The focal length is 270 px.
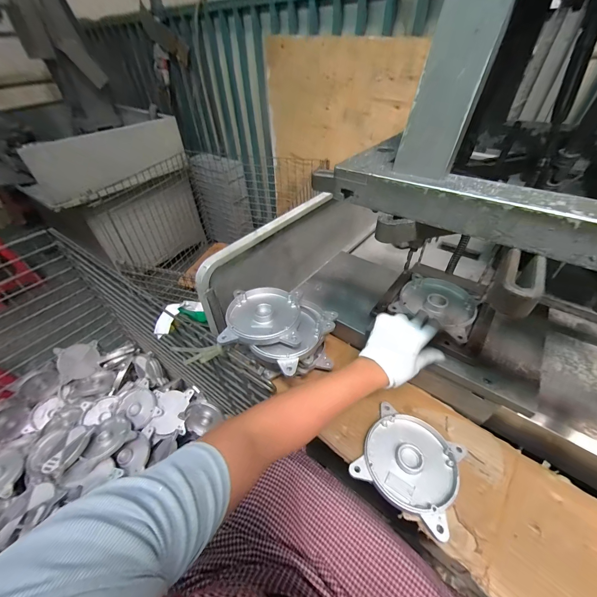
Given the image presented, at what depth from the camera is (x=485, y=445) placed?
46.5 centimetres

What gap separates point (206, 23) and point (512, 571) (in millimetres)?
2529

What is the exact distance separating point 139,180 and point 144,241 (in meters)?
0.351

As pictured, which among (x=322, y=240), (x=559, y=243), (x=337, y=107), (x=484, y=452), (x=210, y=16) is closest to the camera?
(x=559, y=243)

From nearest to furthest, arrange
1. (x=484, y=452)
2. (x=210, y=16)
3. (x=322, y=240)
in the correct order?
(x=484, y=452), (x=322, y=240), (x=210, y=16)

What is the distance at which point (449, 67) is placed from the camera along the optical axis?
0.841 feet

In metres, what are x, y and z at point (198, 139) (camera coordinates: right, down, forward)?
(-0.870, -1.384, 2.350)

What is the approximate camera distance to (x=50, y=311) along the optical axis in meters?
0.978

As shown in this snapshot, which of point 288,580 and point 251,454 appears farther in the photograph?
point 288,580

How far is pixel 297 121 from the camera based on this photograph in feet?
5.288

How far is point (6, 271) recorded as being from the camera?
0.875 metres

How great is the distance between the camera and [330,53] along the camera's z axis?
130.4 centimetres

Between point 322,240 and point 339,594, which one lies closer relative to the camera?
point 339,594

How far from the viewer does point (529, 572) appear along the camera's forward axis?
352 millimetres

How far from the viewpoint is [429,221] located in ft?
0.966

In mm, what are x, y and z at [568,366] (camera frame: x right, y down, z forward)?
(516, 130, 515)

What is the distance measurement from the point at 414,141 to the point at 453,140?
0.124 ft

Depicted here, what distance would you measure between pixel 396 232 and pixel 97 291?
119.5cm

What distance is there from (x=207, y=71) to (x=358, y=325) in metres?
2.193

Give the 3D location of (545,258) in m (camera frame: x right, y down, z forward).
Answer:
(0.227, -0.037, 0.247)

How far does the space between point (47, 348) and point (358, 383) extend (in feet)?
3.902

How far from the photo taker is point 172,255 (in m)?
1.946

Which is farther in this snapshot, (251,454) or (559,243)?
(251,454)
